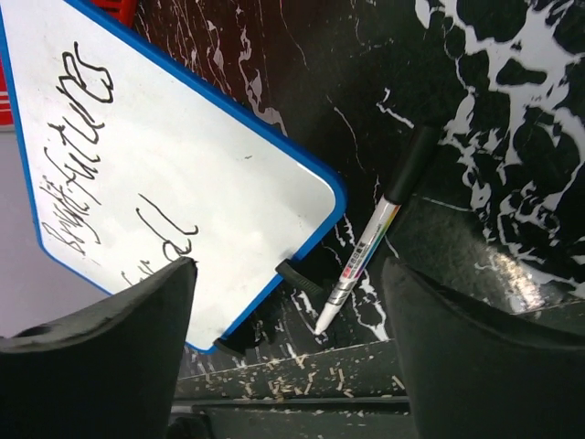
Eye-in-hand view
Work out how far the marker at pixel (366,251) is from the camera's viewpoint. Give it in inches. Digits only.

8

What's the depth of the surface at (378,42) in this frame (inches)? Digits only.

7

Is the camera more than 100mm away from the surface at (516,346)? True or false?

False.

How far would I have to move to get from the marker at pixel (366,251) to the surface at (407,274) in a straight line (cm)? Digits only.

8

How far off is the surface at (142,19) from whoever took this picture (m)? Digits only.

0.41

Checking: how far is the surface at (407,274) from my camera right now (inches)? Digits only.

5

